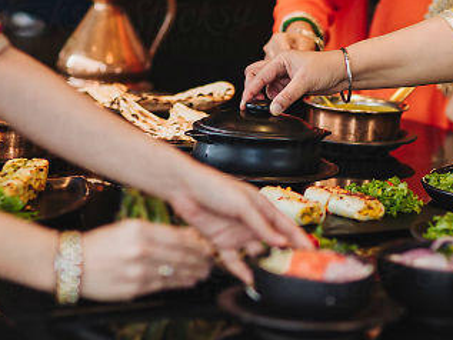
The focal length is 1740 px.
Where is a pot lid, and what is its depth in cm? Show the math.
Position in the image: (259, 125)
Opposite edges: (196, 122), (327, 132)
Apparent size = sqrt((327 - 196)**2 + (132 - 122)**2) = 131 px
True size ~ 16.6 cm
Distance from the camera = focal length * true size / apparent size = 1740 * 16.6 / 131 = 220.5 cm
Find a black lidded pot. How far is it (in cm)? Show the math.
Position in the image: (257, 142)
Opposite edges: (187, 135), (320, 147)
Apparent size = sqrt((320 - 187)**2 + (147 - 135)**2) = 134 px
True size ~ 16.9 cm
Distance from the camera = focal length * true size / apparent size = 1740 * 16.9 / 134 = 219.4 cm
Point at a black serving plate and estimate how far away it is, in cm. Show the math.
Position in the image: (307, 327)
Opposite edges: (223, 310), (396, 319)
Apparent size = sqrt((396 - 223)**2 + (319 - 310)**2) = 173 px
True size ~ 16.1 cm
Distance from the camera = focal length * true size / apparent size = 1740 * 16.1 / 173 = 161.9 cm
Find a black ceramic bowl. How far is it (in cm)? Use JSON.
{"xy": [440, 286], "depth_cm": 166.3}
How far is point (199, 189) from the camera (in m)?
1.75
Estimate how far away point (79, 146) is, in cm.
179.0
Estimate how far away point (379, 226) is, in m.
2.04
